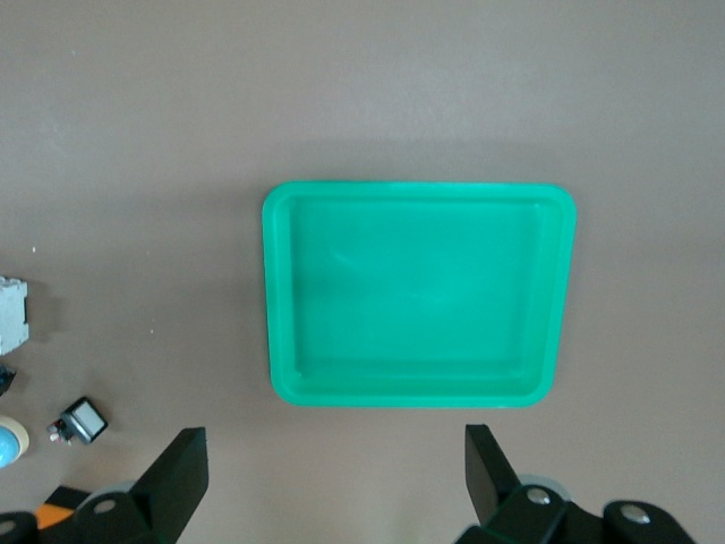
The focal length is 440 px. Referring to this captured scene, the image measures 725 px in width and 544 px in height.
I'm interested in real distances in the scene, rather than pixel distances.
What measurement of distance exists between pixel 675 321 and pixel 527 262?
20.1 centimetres

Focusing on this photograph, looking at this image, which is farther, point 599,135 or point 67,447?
point 67,447

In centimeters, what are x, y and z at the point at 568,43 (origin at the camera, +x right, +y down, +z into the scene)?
(20.7, -23.5, 44.3)

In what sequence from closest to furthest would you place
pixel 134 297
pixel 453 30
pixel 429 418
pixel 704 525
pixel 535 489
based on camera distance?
pixel 535 489
pixel 453 30
pixel 134 297
pixel 429 418
pixel 704 525

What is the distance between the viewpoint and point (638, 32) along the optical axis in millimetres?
439

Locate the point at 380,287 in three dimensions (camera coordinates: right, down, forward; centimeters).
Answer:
(1.7, 1.6, 51.3)

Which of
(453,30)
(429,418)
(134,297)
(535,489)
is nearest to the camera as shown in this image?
(535,489)

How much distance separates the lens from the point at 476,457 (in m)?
0.132

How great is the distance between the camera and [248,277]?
0.510 meters

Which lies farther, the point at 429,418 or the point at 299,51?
the point at 429,418

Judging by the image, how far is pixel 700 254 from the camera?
0.501 metres

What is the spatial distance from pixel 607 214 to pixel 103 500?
0.524 metres

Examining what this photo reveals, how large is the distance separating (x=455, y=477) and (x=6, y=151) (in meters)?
0.663

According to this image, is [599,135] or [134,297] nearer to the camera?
[599,135]

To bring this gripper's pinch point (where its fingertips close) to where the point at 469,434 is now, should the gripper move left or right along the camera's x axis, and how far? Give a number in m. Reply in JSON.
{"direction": "right", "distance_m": 0.045}

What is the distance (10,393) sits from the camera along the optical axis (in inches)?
21.73

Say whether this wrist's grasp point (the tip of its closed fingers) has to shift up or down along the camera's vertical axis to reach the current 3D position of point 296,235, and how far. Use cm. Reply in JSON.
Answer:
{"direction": "up", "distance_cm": 10.3}

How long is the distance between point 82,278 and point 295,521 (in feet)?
1.387

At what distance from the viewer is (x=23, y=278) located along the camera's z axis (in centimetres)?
51.1

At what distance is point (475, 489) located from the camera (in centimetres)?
13.6

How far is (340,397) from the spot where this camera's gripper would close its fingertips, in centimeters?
37.0

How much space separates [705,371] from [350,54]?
22.28 inches

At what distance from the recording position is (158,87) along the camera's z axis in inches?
17.91

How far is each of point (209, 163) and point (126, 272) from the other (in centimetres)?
16.4

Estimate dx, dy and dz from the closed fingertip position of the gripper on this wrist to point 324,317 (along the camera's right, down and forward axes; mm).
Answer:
(-38, -7, 359)

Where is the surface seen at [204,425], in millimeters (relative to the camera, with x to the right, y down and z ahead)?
(-208, 196, 563)

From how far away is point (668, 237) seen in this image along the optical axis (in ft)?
1.627
